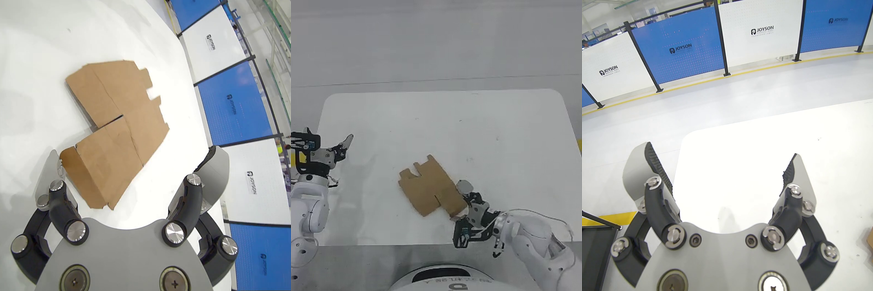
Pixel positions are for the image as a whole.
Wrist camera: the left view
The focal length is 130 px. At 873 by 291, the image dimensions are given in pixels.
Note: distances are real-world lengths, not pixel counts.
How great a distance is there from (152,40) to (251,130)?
2781 millimetres

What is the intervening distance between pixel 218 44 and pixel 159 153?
11.419 ft

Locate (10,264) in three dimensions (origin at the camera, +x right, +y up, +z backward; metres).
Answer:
(-0.104, -0.094, -0.084)

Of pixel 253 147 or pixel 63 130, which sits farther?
pixel 253 147

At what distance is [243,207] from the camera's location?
2.521 m

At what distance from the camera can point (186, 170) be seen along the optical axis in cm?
34.8

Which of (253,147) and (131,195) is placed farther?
(253,147)

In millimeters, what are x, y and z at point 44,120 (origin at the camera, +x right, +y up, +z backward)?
(-105, 25, -124)

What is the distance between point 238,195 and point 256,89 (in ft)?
6.322

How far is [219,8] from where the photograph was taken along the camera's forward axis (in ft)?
8.438

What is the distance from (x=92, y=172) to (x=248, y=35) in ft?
14.825

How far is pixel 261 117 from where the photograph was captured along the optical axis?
2.348m

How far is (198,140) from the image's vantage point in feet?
1.542

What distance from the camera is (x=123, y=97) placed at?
0.640 ft

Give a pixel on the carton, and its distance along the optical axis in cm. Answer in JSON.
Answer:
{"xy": [116, 132], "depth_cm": 17.0}

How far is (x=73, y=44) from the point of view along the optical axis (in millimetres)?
167

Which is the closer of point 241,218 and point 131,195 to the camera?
point 131,195

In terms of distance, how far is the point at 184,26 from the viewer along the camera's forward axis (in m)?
3.019
